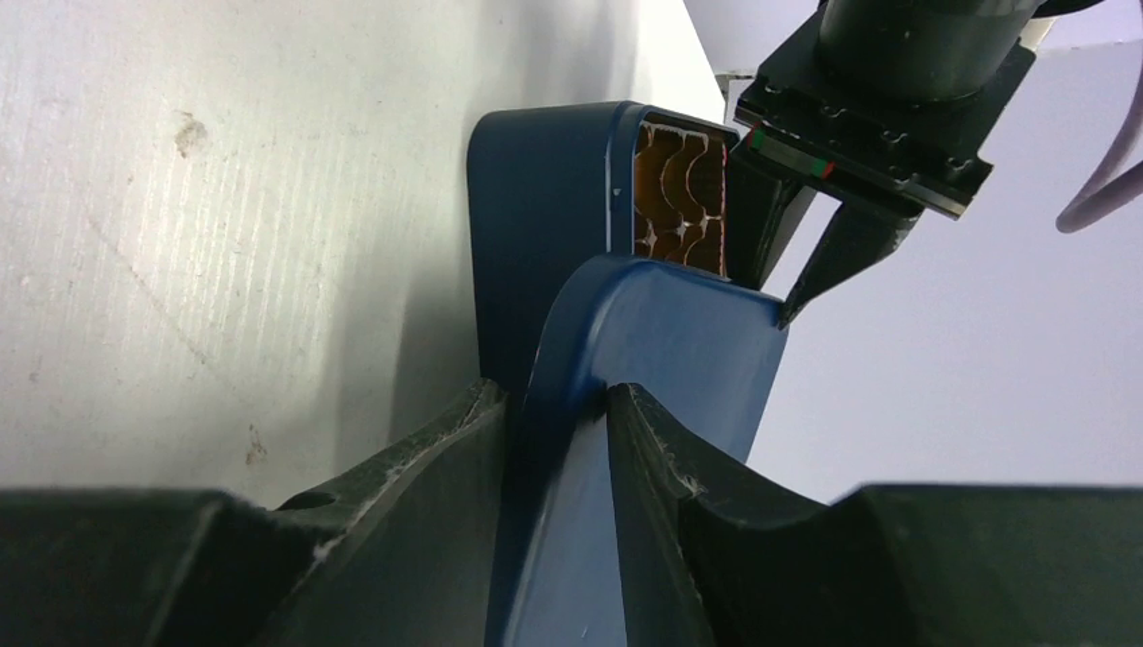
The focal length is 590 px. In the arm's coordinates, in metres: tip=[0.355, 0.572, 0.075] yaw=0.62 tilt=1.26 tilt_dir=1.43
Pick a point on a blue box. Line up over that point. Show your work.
Blue box: at (546, 202)
Where the gripper would land: (385, 375)
Error right in the image ≈ 0.037 m
Error up in the image ≈ 0.051 m
Image right, in the arm's axes = (cos(yaw), sin(yaw)) = (cos(0.62), sin(0.62)) = (0.814, 0.581)
Image up, in the arm's axes = (-sin(yaw), cos(yaw)) = (-0.581, 0.814)
Move = error right · image right + error up · image up = 0.037 · (0.814, 0.581) + 0.051 · (-0.581, 0.814) = (0.000, 0.063) m
New position = tip + move = (0.355, 0.572) + (0.000, 0.063) = (0.355, 0.635) m
Distance to move = √(0.000² + 0.063²) = 0.063 m
Lined up before the move (within 0.02 m)? 0.063 ≥ 0.02, so no
